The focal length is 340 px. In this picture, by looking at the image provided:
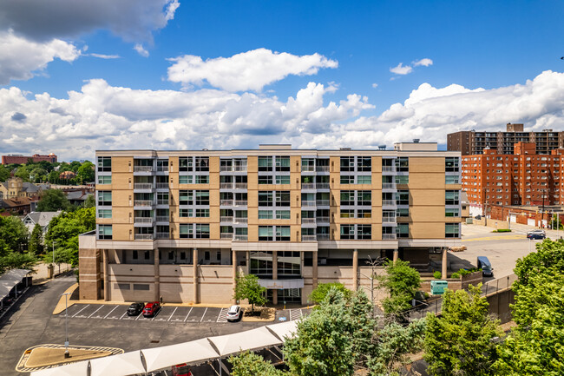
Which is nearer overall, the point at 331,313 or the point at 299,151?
the point at 331,313

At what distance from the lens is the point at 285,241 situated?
161 feet

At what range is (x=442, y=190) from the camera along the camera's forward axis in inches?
2034

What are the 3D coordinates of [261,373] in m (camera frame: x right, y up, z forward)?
(-1.29, -11.76, 21.81)

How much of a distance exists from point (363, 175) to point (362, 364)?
1112 inches

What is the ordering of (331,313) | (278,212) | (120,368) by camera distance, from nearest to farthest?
(331,313) < (120,368) < (278,212)

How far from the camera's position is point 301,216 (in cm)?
4947

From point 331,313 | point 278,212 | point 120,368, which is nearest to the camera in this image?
point 331,313

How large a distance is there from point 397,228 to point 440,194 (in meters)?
8.20

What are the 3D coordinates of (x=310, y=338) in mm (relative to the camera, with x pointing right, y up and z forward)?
(1716, -9132, 20953)

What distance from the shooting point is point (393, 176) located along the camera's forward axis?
50.3 m

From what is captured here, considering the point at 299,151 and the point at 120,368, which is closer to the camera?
the point at 120,368

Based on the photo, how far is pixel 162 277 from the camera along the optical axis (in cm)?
5200

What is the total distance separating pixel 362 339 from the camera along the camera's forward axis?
23.8 meters

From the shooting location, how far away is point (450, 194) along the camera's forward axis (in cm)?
5166

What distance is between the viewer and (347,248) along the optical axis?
51.2 m

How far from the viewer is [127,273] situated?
172 feet

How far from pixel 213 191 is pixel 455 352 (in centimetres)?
3681

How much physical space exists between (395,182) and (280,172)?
55.5 ft

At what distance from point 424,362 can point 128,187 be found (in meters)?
44.3

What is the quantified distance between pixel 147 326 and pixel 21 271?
101ft

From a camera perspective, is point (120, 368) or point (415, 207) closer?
point (120, 368)

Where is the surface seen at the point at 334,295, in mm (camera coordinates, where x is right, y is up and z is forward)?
(4011, -8220, 26312)
